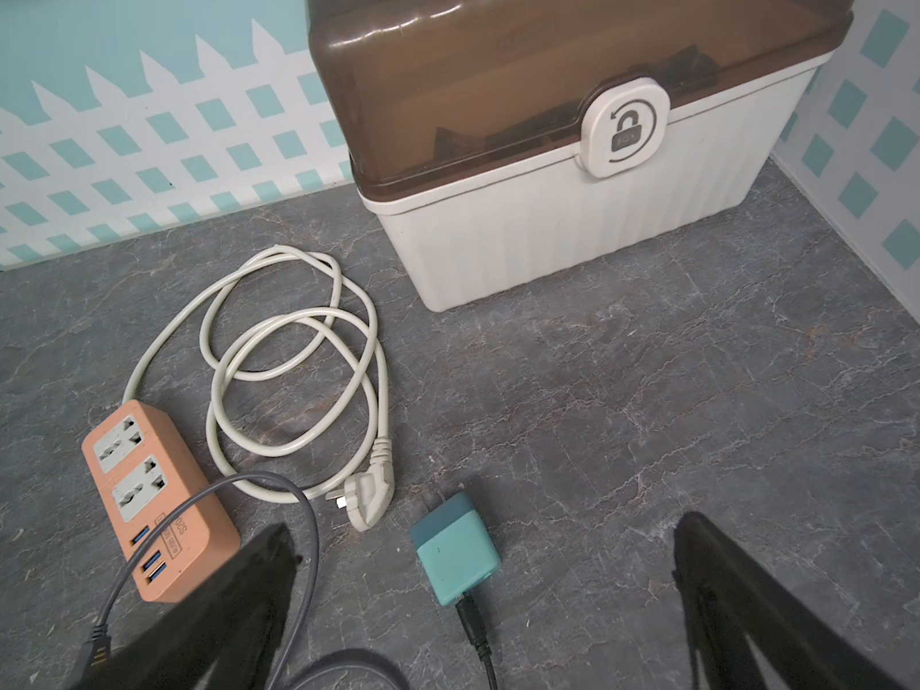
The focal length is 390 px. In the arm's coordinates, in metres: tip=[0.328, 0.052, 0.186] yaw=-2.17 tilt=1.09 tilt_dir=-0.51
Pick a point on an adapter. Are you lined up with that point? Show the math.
Adapter: pixel (140, 458)
Spot straight below the gripper: (528, 600)
Gap right in the image ~ -0.291 m
Gap up in the image ~ 0.085 m
Image right, in the arm's axes = (cos(yaw), sin(yaw)) = (cos(-2.17), sin(-2.17)) = (-0.564, -0.826)
Image up, in the arm's axes = (-sin(yaw), cos(yaw)) = (0.826, -0.564)
Move = gap right * image right + gap up * image up = -0.291 * (-0.564, -0.826) + 0.085 * (0.826, -0.564) = (0.234, 0.192) m
New position = tip + move = (0.328, 0.052) + (0.234, 0.192) = (0.562, 0.244) m
Distance to move = sqrt(0.234**2 + 0.192**2) = 0.303 m
Lined up (within 0.02 m)? 0.303 >= 0.02, so no
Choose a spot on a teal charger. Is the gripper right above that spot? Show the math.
Teal charger: pixel (450, 537)
Spot straight below the gripper: (528, 600)
Gap right in the image ~ -0.043 m
Gap up in the image ~ 0.030 m
Image right, in the arm's axes = (cos(yaw), sin(yaw)) = (cos(-2.17), sin(-2.17)) = (-0.564, -0.826)
Image up, in the arm's axes = (-sin(yaw), cos(yaw)) = (0.826, -0.564)
Move = gap right * image right + gap up * image up = -0.043 * (-0.564, -0.826) + 0.030 * (0.826, -0.564) = (0.049, 0.019) m
New position = tip + move = (0.328, 0.052) + (0.049, 0.019) = (0.377, 0.071) m
Distance to move = sqrt(0.049**2 + 0.019**2) = 0.053 m
Lined up (within 0.02 m)? 0.053 >= 0.02, so no
